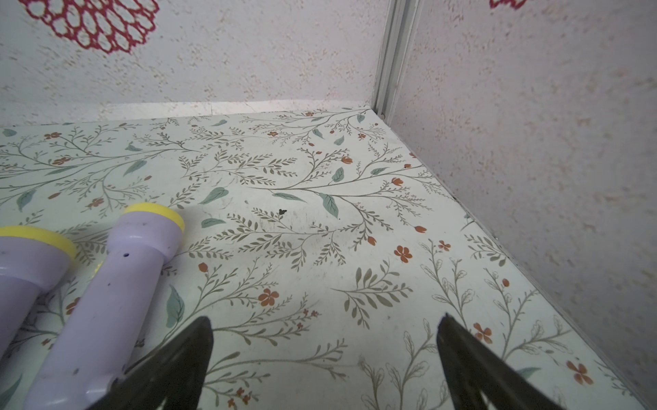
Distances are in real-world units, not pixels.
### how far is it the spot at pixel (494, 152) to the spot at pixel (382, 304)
I'd say 9.5in.

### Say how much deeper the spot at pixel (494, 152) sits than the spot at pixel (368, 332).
by 4.8in

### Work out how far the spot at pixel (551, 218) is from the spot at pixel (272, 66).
Estimated: 18.2in.

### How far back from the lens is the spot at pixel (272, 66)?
Its depth is about 17.0in.

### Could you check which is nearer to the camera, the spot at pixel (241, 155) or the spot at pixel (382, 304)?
That's the spot at pixel (382, 304).

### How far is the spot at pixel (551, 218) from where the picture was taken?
About 9.5in.

